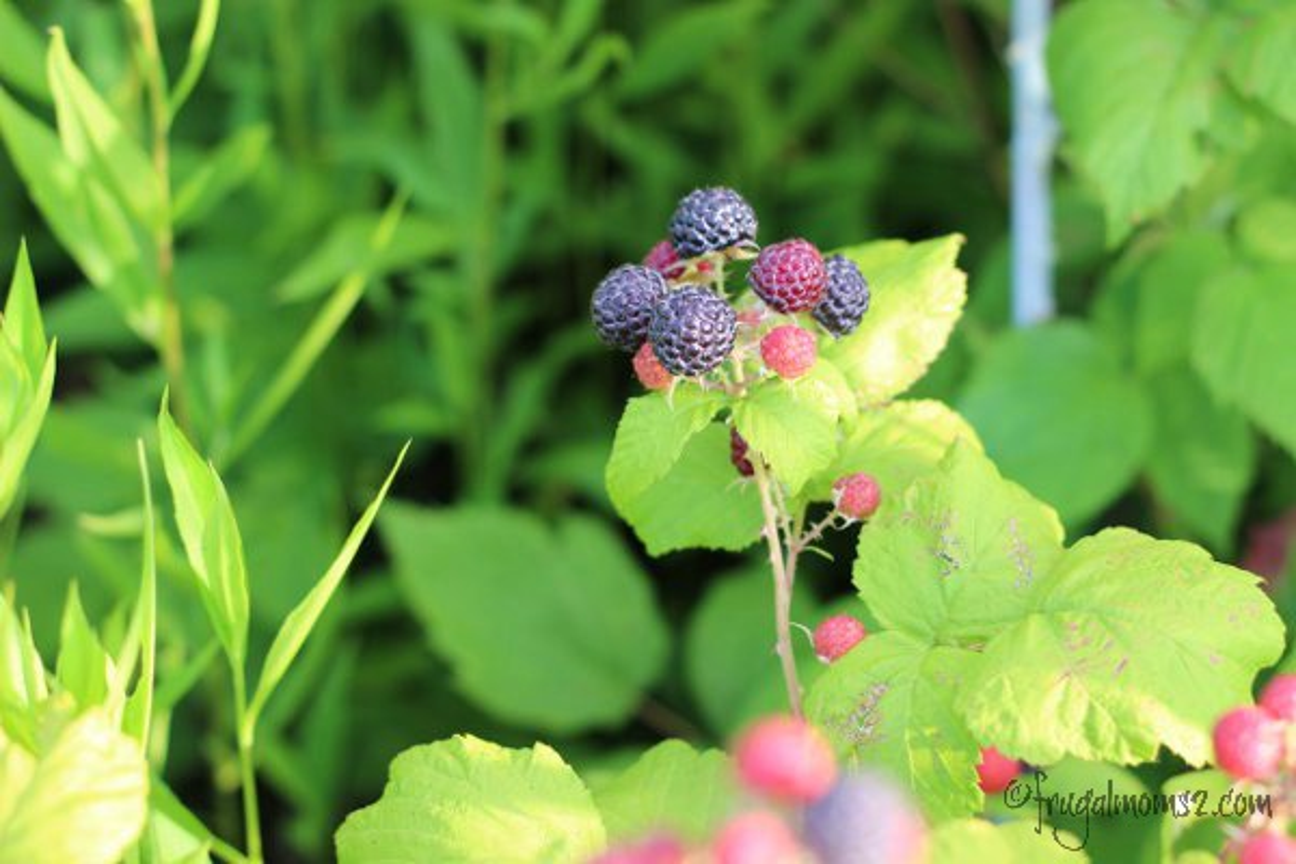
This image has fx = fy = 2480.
> For my lab report, what is the width of the green leaf @ (1124, 655)? (in centimeters) Just the number.
4.7
> The blackberry @ (711, 221) — how wide is it in reality? (in centimeters) Just the number.
1.3
> Tell me the actual length of the cluster of berries @ (700, 305). (in centimeters) Just the number.
4.2
> The pink berry @ (785, 759) — how wide is it in reality? (in centimeters) Just the number.
1.2
> Width of the ripe black berry @ (692, 331) please. (in centimeters) Just the number.
1.3
> ok so the cluster of berries @ (700, 305) and the pink berry @ (785, 759), which one is further away from the camera in this shot
cluster of berries
